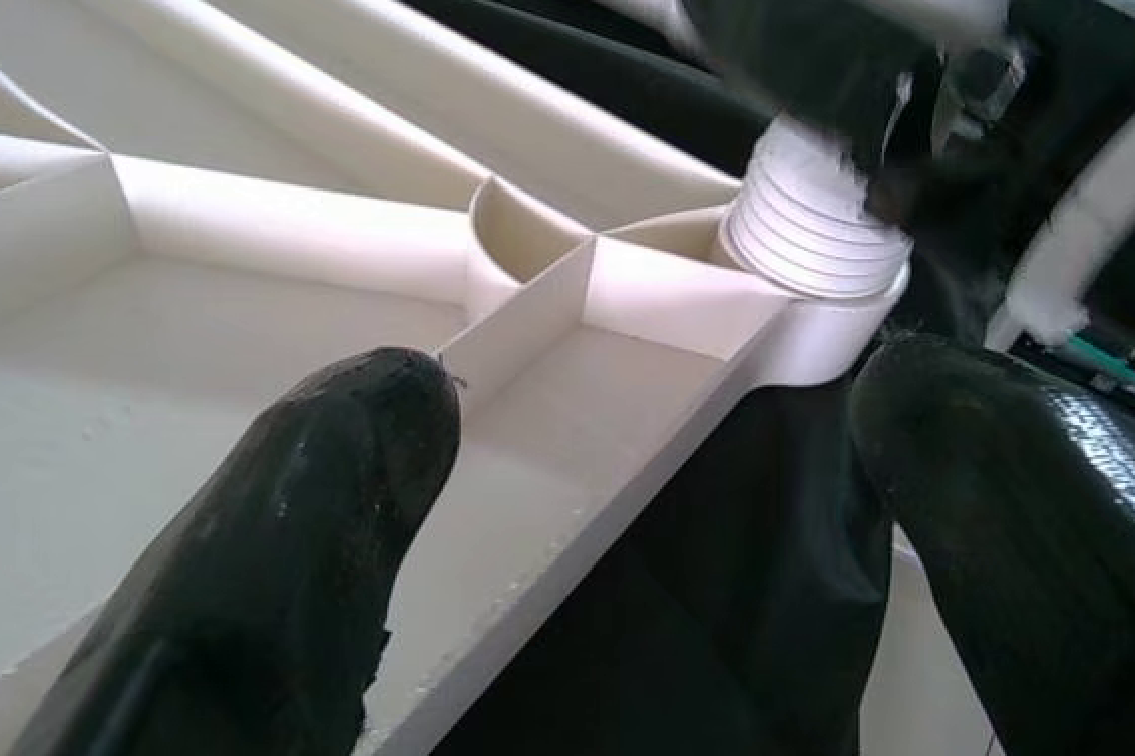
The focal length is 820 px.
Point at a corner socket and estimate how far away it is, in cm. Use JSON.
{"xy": [813, 233], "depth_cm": 22.9}
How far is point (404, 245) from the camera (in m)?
0.24
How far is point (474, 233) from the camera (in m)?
0.24
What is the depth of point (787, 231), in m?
0.23
